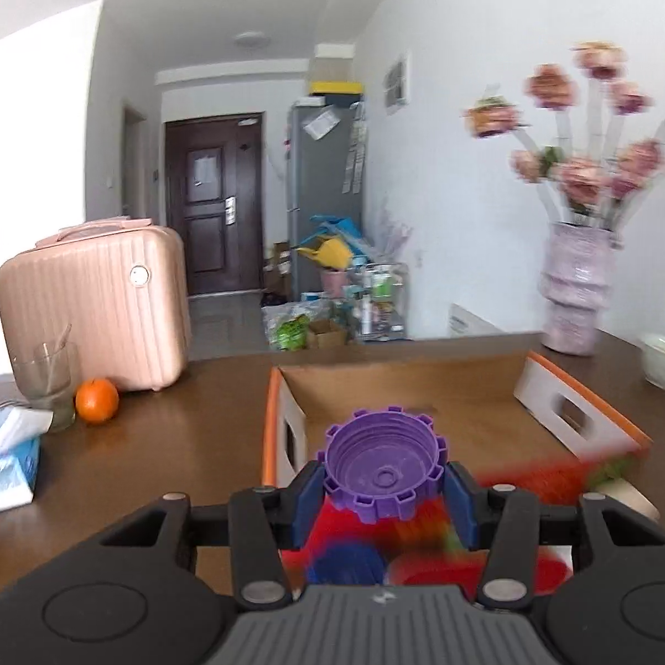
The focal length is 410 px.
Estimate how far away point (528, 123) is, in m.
1.044
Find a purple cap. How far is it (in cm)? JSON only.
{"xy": [383, 460], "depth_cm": 16.1}
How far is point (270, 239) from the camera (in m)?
4.477
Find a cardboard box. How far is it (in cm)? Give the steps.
Location: (325, 333)
Endpoints: (307, 334), (346, 334)
Size in the image = 346 - 307 = 39 px
True size ≈ 24.5 cm
Distance = focal length * true size / size in the image = 410 * 24.5 / 39 = 257.6 cm
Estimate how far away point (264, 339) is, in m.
3.184
